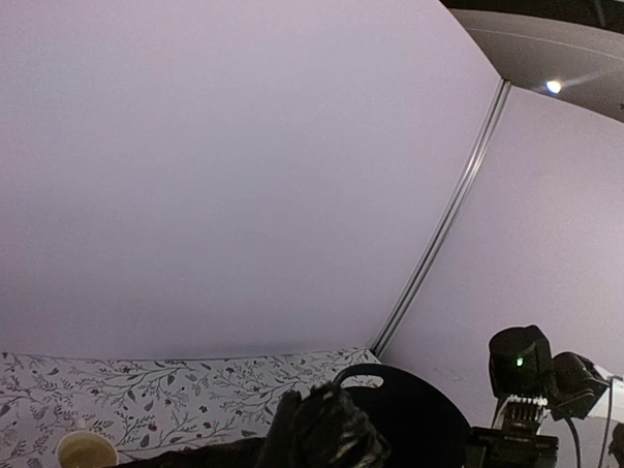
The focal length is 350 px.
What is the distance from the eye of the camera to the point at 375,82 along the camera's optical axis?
64.6 cm

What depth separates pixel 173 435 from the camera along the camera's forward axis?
20.58 inches

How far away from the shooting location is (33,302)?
47.2cm

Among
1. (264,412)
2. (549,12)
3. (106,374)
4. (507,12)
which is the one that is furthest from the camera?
(507,12)

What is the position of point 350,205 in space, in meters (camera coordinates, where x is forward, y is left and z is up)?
(0.767, -0.085, 0.063)

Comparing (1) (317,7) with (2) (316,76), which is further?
(2) (316,76)

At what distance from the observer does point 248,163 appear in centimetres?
59.1

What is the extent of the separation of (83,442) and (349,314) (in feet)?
2.434

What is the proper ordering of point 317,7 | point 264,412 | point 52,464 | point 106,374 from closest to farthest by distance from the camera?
point 52,464 → point 317,7 → point 106,374 → point 264,412

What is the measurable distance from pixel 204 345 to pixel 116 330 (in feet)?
0.672

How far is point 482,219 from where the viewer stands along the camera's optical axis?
0.918 meters

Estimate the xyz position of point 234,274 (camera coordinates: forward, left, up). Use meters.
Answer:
(0.685, 0.155, -0.080)

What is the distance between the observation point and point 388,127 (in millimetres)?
720

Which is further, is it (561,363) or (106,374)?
(106,374)

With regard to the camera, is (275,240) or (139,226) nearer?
(139,226)

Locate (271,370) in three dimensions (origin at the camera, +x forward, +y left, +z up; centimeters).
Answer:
(81.1, 9.8, -33.2)

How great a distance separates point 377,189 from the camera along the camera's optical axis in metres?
0.791

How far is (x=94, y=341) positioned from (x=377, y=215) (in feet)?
2.235

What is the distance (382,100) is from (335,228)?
0.967ft

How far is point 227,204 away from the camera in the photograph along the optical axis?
605 millimetres

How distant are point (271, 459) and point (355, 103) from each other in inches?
26.09

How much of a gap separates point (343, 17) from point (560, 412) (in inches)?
26.75

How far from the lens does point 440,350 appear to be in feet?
3.139
